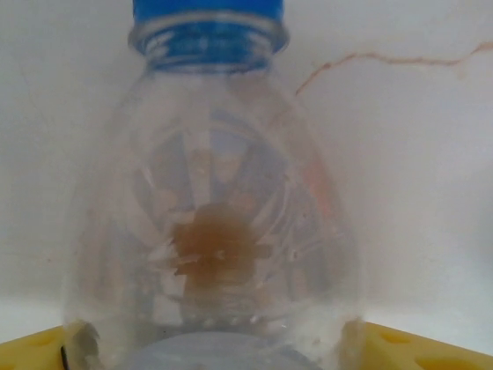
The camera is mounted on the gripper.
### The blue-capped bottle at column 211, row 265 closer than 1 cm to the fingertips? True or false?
false

